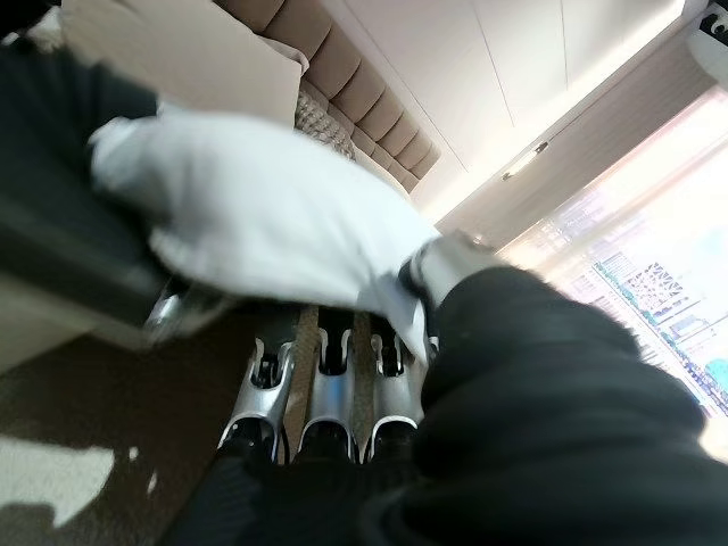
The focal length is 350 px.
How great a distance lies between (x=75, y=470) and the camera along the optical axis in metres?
0.26

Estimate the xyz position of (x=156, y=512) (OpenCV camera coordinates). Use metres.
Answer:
(-0.167, 0.178, 0.273)

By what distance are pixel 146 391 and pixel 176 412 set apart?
33 millimetres

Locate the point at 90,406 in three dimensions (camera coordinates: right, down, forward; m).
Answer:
(-0.230, 0.100, 0.285)

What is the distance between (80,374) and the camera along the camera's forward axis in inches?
11.55

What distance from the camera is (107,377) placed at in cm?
30.5

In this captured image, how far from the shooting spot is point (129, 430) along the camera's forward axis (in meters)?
0.29

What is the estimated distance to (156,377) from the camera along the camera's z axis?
33.0 centimetres

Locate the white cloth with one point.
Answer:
[261, 222]

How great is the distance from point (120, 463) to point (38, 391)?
0.280 feet

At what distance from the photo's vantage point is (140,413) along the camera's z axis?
12.01 inches

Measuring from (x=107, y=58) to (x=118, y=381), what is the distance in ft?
2.37

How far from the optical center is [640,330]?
82.24 inches

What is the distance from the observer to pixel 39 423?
10.20 inches
